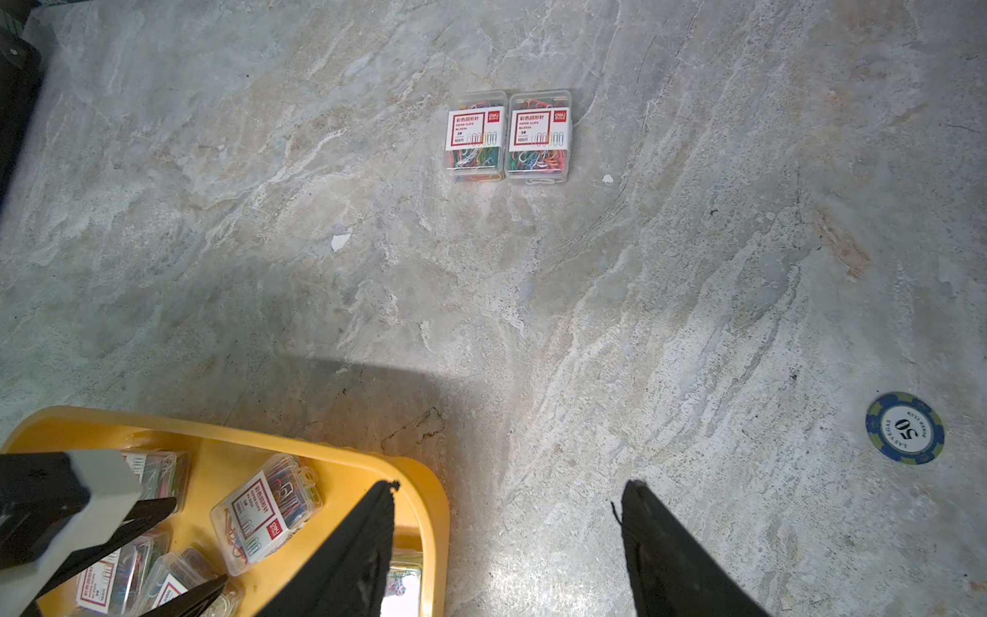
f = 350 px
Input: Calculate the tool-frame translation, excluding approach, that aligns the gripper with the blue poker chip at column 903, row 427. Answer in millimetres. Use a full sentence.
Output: In the gripper's own frame, pointing the fingers straight at the blue poker chip at column 903, row 427 calls for a shift of 260 millimetres right and 79 millimetres down.
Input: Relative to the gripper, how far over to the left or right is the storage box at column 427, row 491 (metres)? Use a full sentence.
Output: The lateral move that lines the hand up with the storage box at column 427, row 491 is 0.047 metres left.
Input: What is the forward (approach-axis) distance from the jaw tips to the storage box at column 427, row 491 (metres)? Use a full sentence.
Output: Moving straight along its axis, the tool tip reaches the level of the storage box at column 427, row 491 after 0.082 metres.
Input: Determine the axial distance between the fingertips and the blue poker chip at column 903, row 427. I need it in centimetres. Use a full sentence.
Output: The fingertips would draw level with the blue poker chip at column 903, row 427 after a forward move of 10.7 centimetres.
